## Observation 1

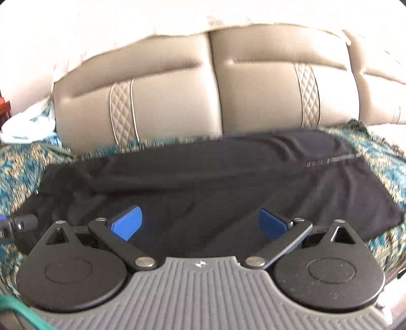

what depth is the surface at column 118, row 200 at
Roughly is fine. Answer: 14 inches.
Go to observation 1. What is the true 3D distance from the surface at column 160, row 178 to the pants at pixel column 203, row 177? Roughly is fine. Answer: 4 inches.
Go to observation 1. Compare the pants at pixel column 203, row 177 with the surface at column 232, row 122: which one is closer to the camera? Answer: The pants at pixel column 203, row 177.
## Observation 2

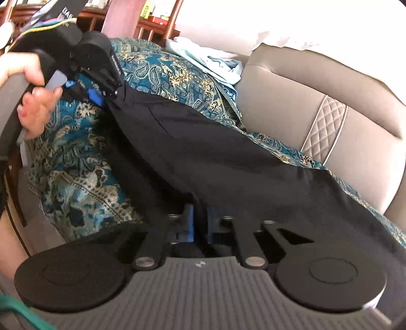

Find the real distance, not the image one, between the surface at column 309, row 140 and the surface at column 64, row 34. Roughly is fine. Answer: 23 inches.
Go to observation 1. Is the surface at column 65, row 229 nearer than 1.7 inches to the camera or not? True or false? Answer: False.
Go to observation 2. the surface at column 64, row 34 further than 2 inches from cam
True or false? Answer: True.
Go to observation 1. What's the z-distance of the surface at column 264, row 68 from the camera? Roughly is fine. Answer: 22 inches.
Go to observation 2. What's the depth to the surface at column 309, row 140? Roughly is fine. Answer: 19 inches.
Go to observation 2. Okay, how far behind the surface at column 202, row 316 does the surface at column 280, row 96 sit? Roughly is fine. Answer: 21 inches.
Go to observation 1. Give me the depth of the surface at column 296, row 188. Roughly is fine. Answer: 12 inches.
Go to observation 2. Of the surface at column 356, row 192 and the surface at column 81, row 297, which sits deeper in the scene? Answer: The surface at column 356, row 192.
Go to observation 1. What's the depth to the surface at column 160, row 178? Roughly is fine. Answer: 16 inches.
